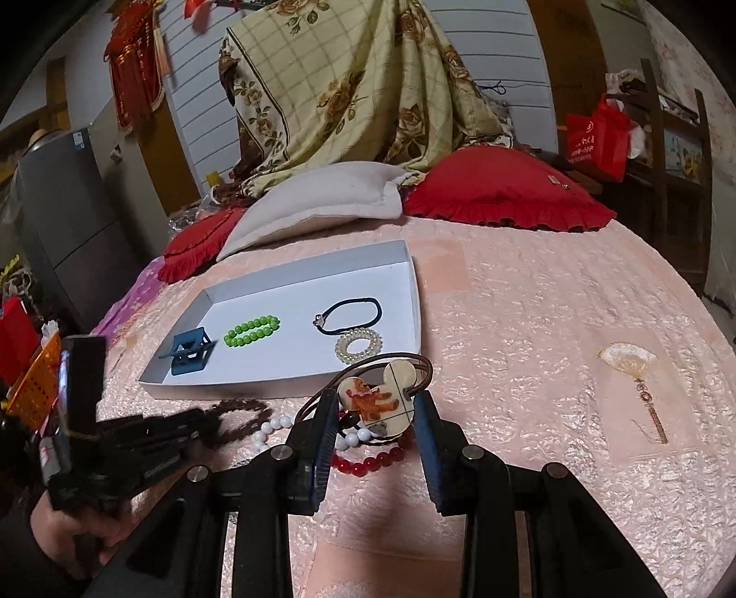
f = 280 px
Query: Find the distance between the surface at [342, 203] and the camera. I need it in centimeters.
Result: 43.1
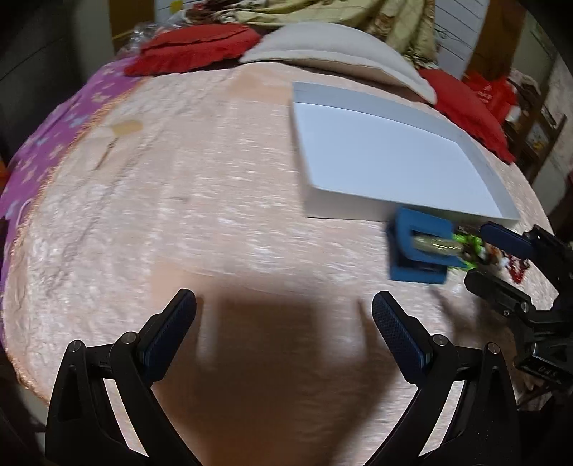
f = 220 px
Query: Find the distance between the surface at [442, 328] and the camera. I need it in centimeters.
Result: 11.6
